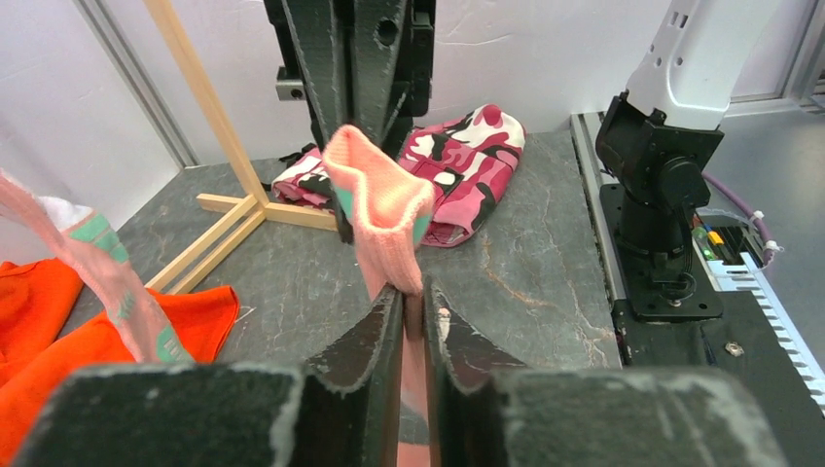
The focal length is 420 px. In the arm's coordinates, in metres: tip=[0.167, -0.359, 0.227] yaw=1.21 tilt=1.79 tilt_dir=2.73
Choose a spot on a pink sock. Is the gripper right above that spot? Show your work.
Pink sock: at (78, 235)
Where the gripper would land: (413, 287)
Error right in the picture ≈ -0.244 m
Error up in the picture ≈ 0.124 m
Picture right, in the arm's axes = (cos(yaw), sin(yaw)) = (cos(1.21), sin(1.21)) = (0.353, 0.936)
Picture up, in the arm's axes = (-sin(yaw), cos(yaw)) = (-0.936, 0.353)
Move = error right * picture right + error up * picture up = -0.244 * (0.353, 0.936) + 0.124 * (-0.936, 0.353) = (-0.202, -0.185) m
New position = tip + move = (0.167, -0.359) + (-0.202, -0.185) = (-0.035, -0.544) m
Length of the move = sqrt((-0.202)^2 + (-0.185)^2) = 0.274 m
Lined up (within 0.02 m)? 0.274 >= 0.02, so no
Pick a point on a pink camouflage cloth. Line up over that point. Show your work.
Pink camouflage cloth: at (462, 153)
Where the gripper would land: (413, 287)
Error right in the picture ≈ 0.028 m
Error up in the picture ≈ 0.413 m
Picture right, in the arm's axes = (cos(yaw), sin(yaw)) = (cos(1.21), sin(1.21)) = (0.353, 0.936)
Picture up, in the arm's axes = (-sin(yaw), cos(yaw)) = (-0.936, 0.353)
Move = error right * picture right + error up * picture up = 0.028 * (0.353, 0.936) + 0.413 * (-0.936, 0.353) = (-0.377, 0.172) m
New position = tip + move = (0.167, -0.359) + (-0.377, 0.172) = (-0.210, -0.187) m
Length of the move = sqrt((-0.377)^2 + 0.172^2) = 0.414 m
Lined up already (within 0.02 m)? 0.414 >= 0.02, so no
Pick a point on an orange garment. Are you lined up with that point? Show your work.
Orange garment: at (201, 311)
Where the gripper would land: (413, 287)
Error right in the picture ≈ -0.275 m
Error up in the picture ≈ 0.200 m (measured parallel to the ground, though from here the point appears below the landing spot)
Picture right, in the arm's axes = (cos(yaw), sin(yaw)) = (cos(1.21), sin(1.21)) = (0.353, 0.936)
Picture up, in the arm's axes = (-sin(yaw), cos(yaw)) = (-0.936, 0.353)
Move = error right * picture right + error up * picture up = -0.275 * (0.353, 0.936) + 0.200 * (-0.936, 0.353) = (-0.284, -0.187) m
New position = tip + move = (0.167, -0.359) + (-0.284, -0.187) = (-0.117, -0.546) m
Length of the move = sqrt((-0.284)^2 + (-0.187)^2) = 0.340 m
Lined up (within 0.02 m)? 0.340 >= 0.02, so no
